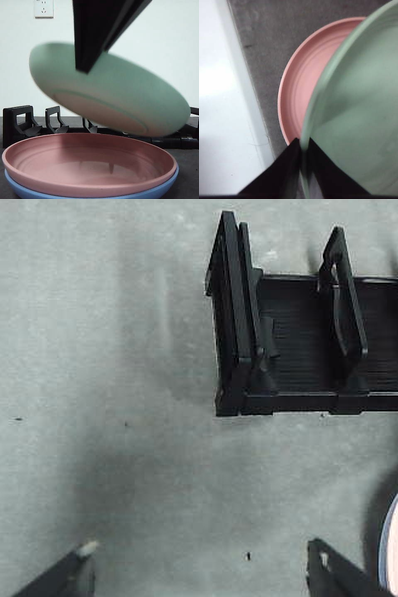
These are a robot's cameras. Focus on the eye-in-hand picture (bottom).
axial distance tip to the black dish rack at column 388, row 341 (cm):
32
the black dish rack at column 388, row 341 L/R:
right
